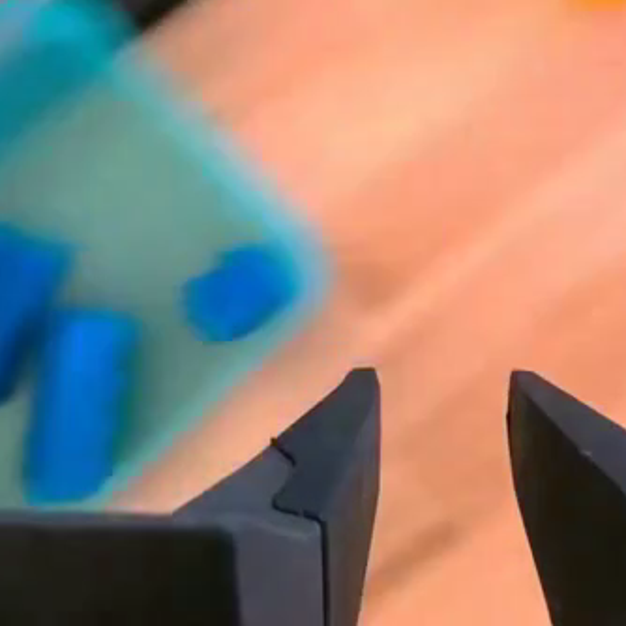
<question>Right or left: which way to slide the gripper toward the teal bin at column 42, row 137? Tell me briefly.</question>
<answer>left</answer>
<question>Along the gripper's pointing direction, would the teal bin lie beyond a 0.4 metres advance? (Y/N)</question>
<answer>N</answer>
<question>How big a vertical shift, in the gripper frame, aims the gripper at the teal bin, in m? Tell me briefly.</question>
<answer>Around 0.033 metres up, I think.</answer>
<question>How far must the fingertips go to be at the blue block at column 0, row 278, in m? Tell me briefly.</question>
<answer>The blue block at column 0, row 278 is 0.184 metres away.</answer>
